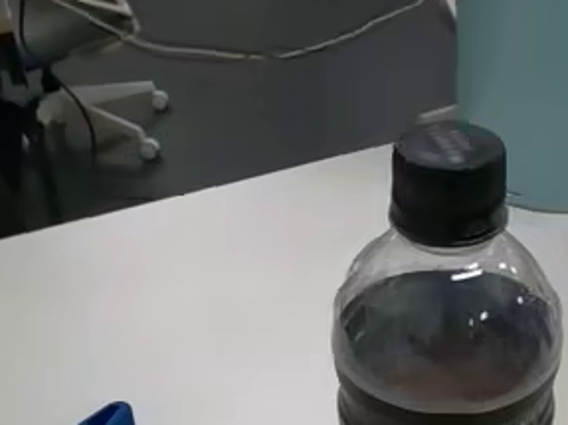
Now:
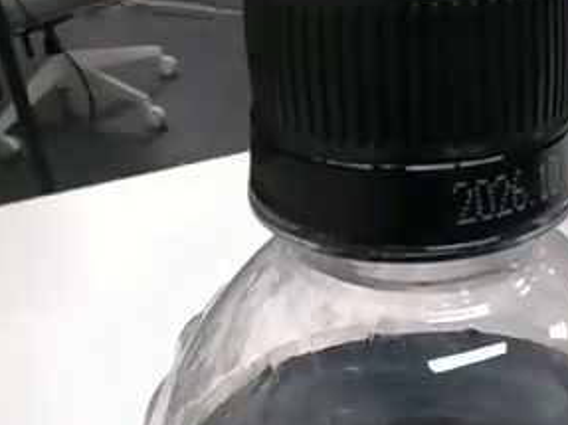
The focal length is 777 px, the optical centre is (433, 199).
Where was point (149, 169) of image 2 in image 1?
[147, 198]
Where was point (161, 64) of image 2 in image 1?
[154, 98]
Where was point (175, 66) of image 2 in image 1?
[167, 100]
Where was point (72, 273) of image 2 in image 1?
[150, 267]
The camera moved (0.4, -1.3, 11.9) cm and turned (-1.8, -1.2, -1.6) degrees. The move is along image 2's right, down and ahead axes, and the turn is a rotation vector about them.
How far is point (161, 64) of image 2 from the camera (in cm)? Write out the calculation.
Match in image 1: (154, 98)
Lens distortion: small
Without the rotation = (154, 98) rotated by (1.8, 1.2, 1.6) degrees = (174, 66)
Disparity in x = 174 − 161 = 13 px
Pixels from centre = 174 − 433 = -259 px
Depth = (focal length × move right − pixels from centre × move ahead) / disparity = (777 × 0.4 − (-259) × 11.9) / 13 = (310.8 − (-3082.1)) / 13 = 3392.9 / 13 = 261.0 cm
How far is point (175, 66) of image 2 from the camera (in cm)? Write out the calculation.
Match in image 1: (167, 100)
Lens distortion: small
Without the rotation = (167, 100) rotated by (1.8, 1.2, 1.6) degrees = (187, 69)
Disparity in x = 187 − 175 = 12 px
Pixels from centre = 187 − 433 = -246 px
Depth = (focal length × move right − pixels from centre × move ahead) / disparity = (777 × 0.4 − (-246) × 11.9) / 12 = (310.8 − (-2927.4)) / 12 = 3238.2 / 12 = 269.8 cm
